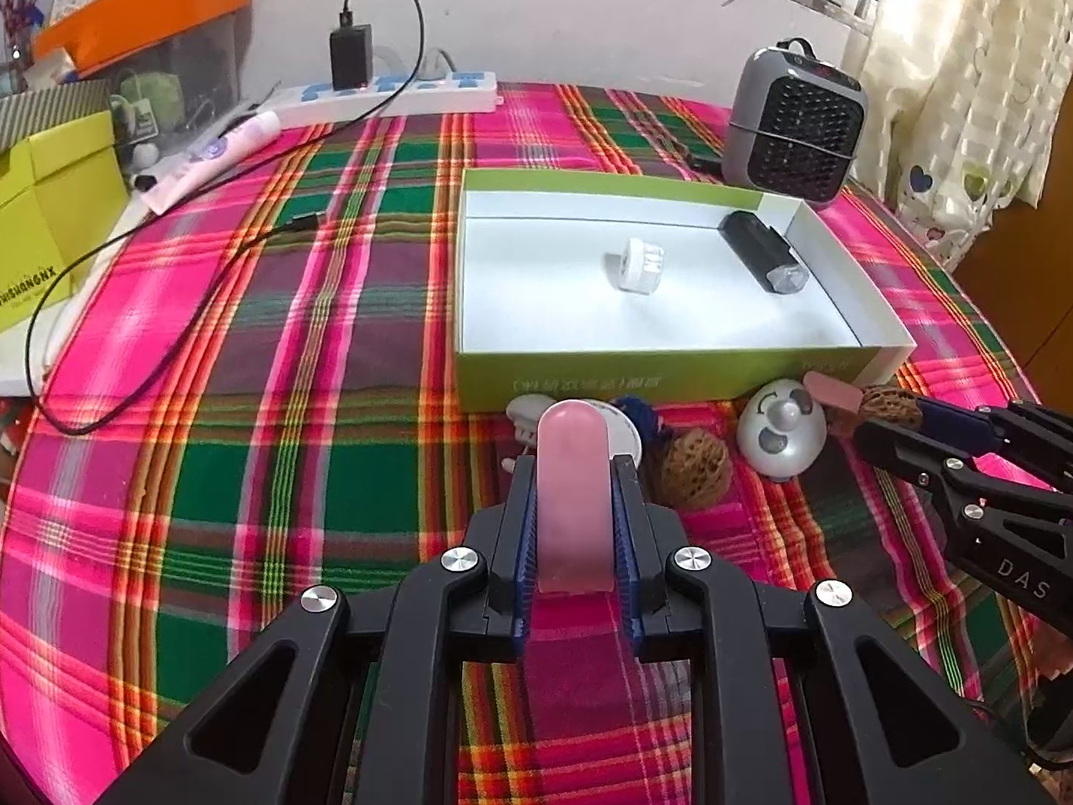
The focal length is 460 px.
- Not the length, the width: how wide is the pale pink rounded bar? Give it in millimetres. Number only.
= 17
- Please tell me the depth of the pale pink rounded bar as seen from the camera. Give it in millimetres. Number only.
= 104
